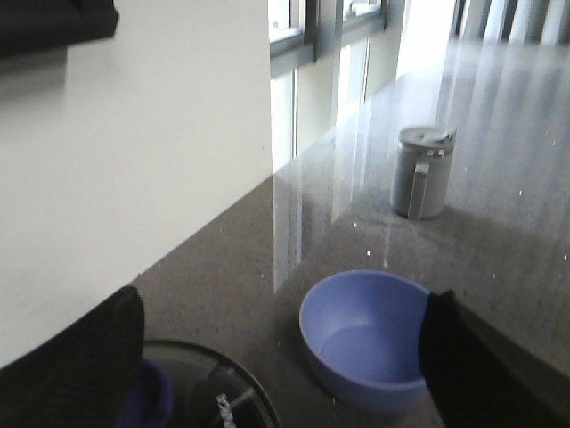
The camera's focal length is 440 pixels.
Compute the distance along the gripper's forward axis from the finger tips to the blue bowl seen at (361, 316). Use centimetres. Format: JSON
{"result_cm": 32.0}
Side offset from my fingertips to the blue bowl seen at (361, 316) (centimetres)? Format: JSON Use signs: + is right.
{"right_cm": 9.1}
